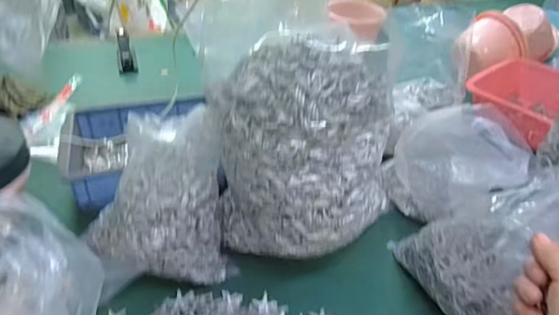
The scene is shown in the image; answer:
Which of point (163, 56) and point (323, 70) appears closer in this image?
point (323, 70)

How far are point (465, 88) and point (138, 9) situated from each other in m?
1.389

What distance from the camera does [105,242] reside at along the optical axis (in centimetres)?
52.6

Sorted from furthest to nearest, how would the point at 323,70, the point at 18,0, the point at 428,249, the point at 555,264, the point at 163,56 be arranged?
1. the point at 163,56
2. the point at 428,249
3. the point at 323,70
4. the point at 555,264
5. the point at 18,0

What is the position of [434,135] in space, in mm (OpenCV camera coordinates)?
(220, -31, 602)

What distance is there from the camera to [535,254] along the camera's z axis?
360mm

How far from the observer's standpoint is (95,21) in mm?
2253

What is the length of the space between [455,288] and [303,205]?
183 mm

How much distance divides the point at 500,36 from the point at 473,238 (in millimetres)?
588

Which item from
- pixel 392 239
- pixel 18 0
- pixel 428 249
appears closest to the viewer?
pixel 18 0

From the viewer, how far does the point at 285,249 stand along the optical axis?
489 mm

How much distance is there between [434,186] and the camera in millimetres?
617

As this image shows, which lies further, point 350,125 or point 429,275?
point 429,275

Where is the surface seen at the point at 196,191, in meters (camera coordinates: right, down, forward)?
(-0.094, 0.039, 0.491)

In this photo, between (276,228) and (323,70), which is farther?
(276,228)

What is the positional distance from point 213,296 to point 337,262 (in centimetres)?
16.7

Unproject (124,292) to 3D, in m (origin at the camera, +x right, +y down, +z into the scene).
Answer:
(-0.179, 0.155, 0.504)

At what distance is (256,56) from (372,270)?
0.306 metres

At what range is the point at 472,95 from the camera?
2.601 feet

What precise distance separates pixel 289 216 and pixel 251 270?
0.419 ft

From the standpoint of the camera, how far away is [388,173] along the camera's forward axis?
0.641 m

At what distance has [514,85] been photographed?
0.878 metres

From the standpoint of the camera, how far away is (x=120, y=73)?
3.004 ft
